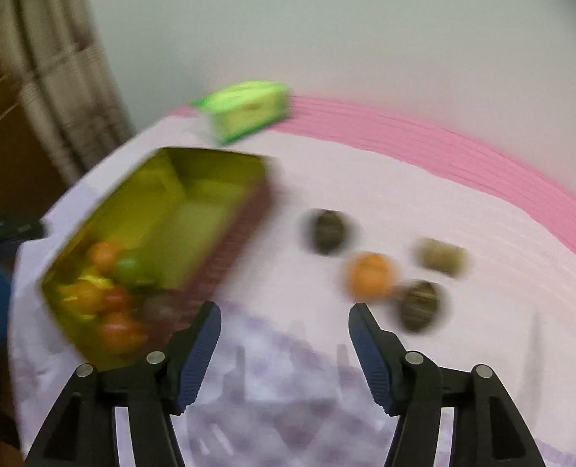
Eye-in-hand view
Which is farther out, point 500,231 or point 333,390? point 500,231
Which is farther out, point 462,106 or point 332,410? point 462,106
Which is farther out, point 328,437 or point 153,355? point 328,437
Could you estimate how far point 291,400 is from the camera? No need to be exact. 6 inches
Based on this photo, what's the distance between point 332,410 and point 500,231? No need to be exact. 10 inches
